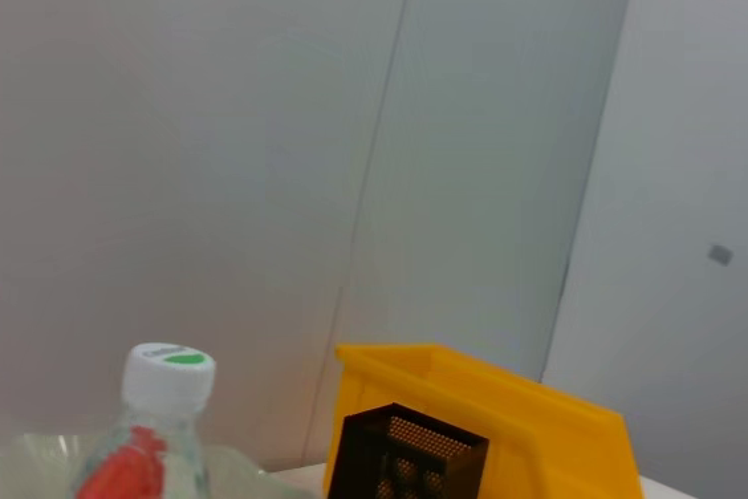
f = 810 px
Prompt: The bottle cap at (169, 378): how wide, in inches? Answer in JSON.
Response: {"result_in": 1.2}

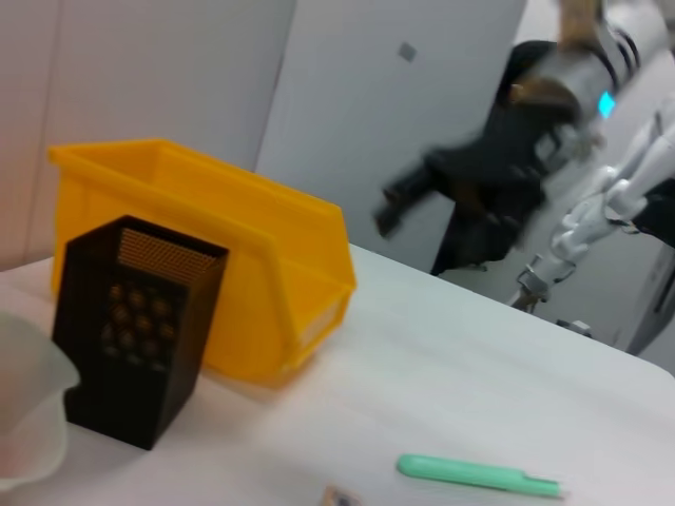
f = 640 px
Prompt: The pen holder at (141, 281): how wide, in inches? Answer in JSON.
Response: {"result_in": 3.6}

